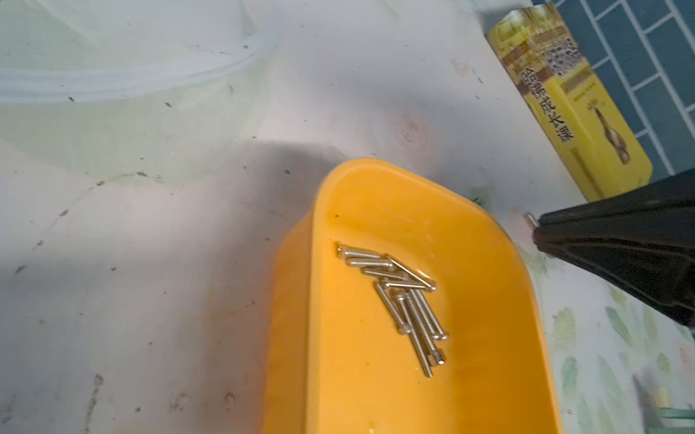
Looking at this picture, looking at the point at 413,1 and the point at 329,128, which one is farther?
the point at 413,1

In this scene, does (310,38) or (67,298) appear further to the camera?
(310,38)

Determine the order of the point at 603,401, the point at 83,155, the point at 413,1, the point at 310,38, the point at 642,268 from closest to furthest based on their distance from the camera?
the point at 83,155
the point at 642,268
the point at 310,38
the point at 603,401
the point at 413,1

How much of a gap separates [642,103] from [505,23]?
0.300 meters

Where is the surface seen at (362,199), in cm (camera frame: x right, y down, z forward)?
(0.7, -0.9, 24.9)

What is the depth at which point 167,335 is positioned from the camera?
183 millimetres

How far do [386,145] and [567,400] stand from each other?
255 mm

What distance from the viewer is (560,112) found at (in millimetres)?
527

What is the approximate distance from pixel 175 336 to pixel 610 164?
0.539 m

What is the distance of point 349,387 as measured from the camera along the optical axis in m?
0.230

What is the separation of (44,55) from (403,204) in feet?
0.694

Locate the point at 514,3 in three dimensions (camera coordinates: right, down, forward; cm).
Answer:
(25.1, -30.6, 66.9)

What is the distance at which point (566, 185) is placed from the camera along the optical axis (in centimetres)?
52.7

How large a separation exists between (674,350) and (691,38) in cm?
40.5

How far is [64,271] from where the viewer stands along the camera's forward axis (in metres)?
0.166

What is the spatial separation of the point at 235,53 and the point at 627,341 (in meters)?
0.487

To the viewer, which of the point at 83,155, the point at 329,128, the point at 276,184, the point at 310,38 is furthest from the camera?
the point at 310,38

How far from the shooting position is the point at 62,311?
16.0 centimetres

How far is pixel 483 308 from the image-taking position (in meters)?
0.286

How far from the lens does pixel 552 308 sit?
40.2 cm

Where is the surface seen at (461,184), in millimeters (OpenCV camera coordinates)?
(101, -26, 384)

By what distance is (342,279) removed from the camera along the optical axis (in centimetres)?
25.6

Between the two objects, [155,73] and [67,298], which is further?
[155,73]
